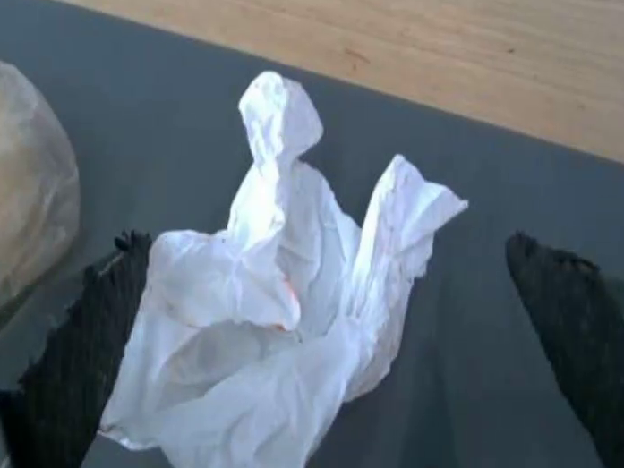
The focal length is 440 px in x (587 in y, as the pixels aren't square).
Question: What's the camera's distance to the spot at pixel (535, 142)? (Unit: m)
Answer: 0.188 metres.

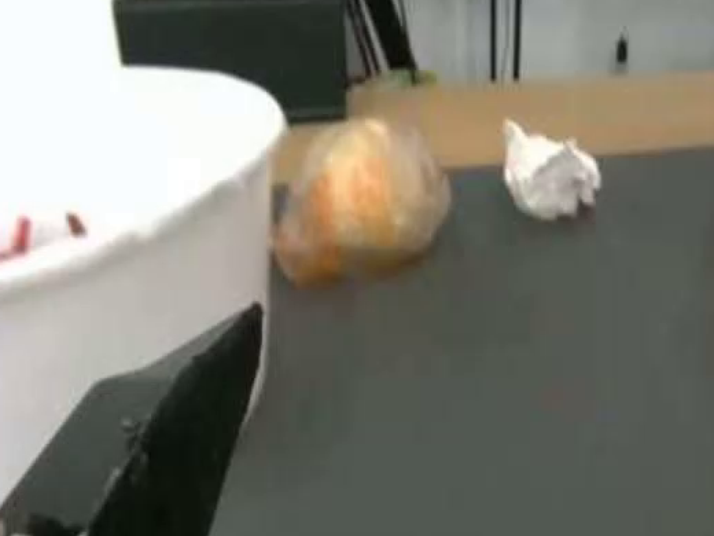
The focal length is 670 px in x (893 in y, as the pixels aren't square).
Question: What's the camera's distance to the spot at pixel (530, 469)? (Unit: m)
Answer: 0.262 metres.

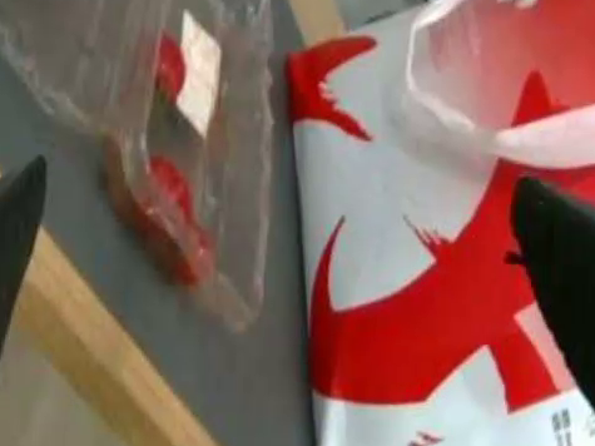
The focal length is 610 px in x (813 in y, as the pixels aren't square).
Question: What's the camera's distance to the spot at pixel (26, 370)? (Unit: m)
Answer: 1.244 metres.

